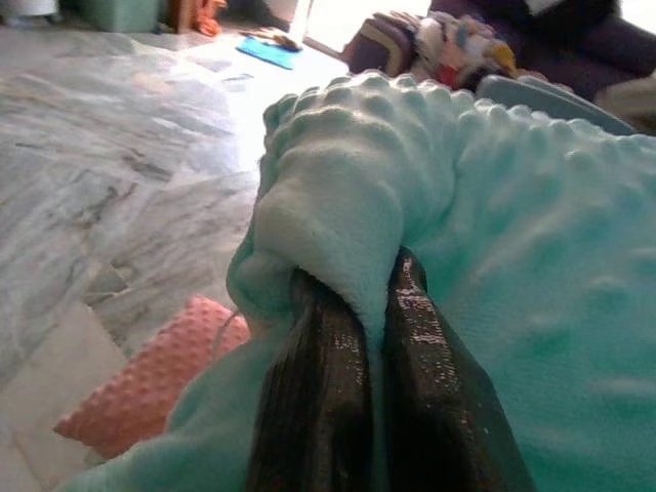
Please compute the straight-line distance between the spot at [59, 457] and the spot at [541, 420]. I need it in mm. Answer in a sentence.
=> The spot at [59, 457] and the spot at [541, 420] sit about 902 millimeters from each other.
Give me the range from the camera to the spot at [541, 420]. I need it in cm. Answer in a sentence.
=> From where the picture was taken, the spot at [541, 420] is about 8.6 centimeters away.
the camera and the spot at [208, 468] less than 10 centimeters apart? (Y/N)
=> Y.
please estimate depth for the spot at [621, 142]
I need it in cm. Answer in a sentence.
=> The estimated depth of the spot at [621, 142] from the camera is 15.4 centimeters.
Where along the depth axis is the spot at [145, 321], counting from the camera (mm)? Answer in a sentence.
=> The distance from the camera to the spot at [145, 321] is 963 millimeters.
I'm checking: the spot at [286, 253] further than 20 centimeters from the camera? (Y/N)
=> N.
